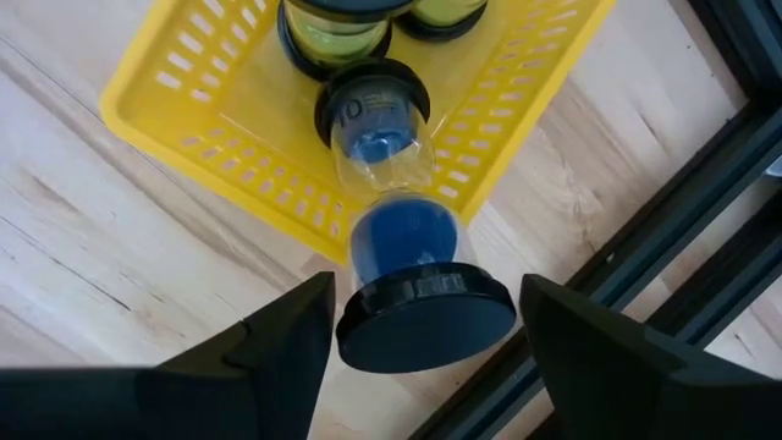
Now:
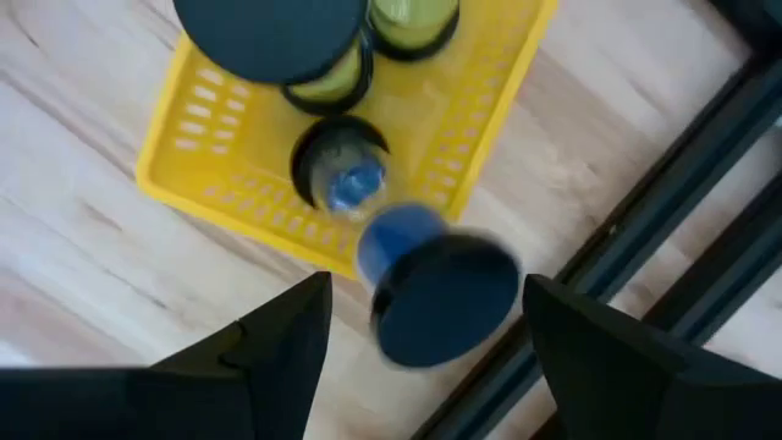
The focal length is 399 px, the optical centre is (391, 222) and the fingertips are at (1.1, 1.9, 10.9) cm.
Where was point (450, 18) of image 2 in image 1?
[481, 4]
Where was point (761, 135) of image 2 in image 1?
[753, 182]
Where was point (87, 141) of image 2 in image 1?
[42, 99]
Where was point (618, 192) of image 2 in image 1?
[617, 221]
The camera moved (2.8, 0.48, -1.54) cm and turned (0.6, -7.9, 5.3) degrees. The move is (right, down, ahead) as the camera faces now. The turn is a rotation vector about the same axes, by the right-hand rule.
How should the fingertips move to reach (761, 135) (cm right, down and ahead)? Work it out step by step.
Match in image 1: (753, 182)
Lens distortion: small
Corrected for the turn = (753, 182) rotated by (-0.6, 7.9, -5.3) degrees = (861, 139)
Shift in x = 861 - 761 = 100 px
Pixels from centre = 861 - 391 = 470 px
Depth = (focal length · move right - pixels from centre · move ahead) / shift = (399 · 2.8 - 470 · (-1.54)) / 100 = (1117.2 - (-723.8)) / 100 = 1841 / 100 = 18.4 cm
Right of the camera ≈ 17.3 cm
Down from the camera ≈ -4.1 cm
From the fingertips = (right, down, depth) - fingertips = (17.3, -4.1, 18.4) - (1.1, 1.9, 10.9) = (16.2, -6.0, 7.5) cm
If I closed now, would that point be between the fingertips? no
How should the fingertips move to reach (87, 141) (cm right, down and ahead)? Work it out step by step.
Match in image 1: (42, 99)
Lens distortion: small
Corrected for the turn = (42, 99) rotated by (-0.6, 7.9, -5.3) degrees = (122, 143)
Shift in x = 122 - 87 = 35 px
Pixels from centre = 122 - 391 = -269 px
Depth = (focal length · move right - pixels from centre · move ahead) / shift = (399 · 2.8 - (-269) · (-1.54)) / 35 = (1117.2 - 414.26) / 35 = 702.94 / 35 = 20.1 cm
Right of the camera ≈ -15.5 cm
Down from the camera ≈ -4.2 cm
From the fingertips = (right, down, depth) - fingertips = (-15.5, -4.2, 20.1) - (1.1, 1.9, 10.9) = (-16.6, -6.1, 9.2) cm
If I closed now, would that point be between the fingertips? no
